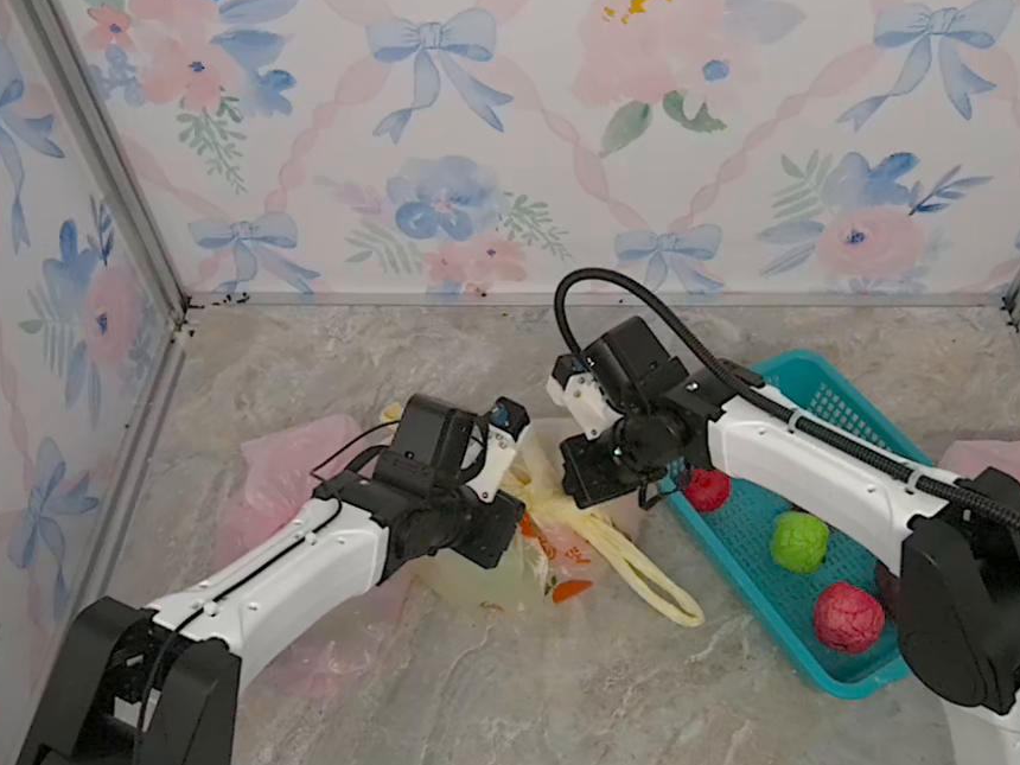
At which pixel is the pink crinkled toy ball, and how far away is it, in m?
(848, 617), 0.876 m
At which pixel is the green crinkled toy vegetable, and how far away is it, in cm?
(801, 542), 93.2 cm
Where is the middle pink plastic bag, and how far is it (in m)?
(274, 470), 0.856 m
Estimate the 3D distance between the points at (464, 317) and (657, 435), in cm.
56.9
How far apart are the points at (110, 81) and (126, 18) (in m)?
0.09
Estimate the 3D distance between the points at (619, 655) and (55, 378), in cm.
69.6
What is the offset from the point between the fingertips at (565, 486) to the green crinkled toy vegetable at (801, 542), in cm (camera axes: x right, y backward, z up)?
24.8, 0.1, -5.8
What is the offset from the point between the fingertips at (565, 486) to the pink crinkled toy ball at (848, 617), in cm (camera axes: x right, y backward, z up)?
27.9, 5.6, -12.3
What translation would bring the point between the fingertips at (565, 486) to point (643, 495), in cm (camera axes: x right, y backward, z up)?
7.1, 10.9, 0.4
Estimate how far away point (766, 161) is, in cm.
110.7
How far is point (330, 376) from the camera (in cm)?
115.6
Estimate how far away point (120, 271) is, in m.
1.15
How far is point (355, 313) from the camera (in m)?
1.23
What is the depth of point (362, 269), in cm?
123.0
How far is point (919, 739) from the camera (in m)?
0.87
